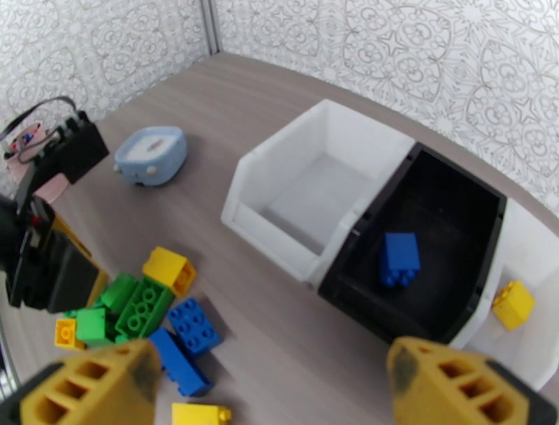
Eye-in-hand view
(1) If the hand sits mid-frame, which side of it, right or left, has more room to spare because of the blue lego at (399, 258)? Answer in JSON.
Solution: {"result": "left"}
(2) Which way should the yellow lego at (514, 304) slide to get closer to the centre of the photo, right or left? Answer in JSON.
Solution: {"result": "left"}
(3) Would at least one of these be false in the camera view: 'the yellow lego at (514, 304) is left of the gripper', 'the gripper is right of the yellow lego at (514, 304)'? Answer in JSON.
Solution: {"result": "yes"}
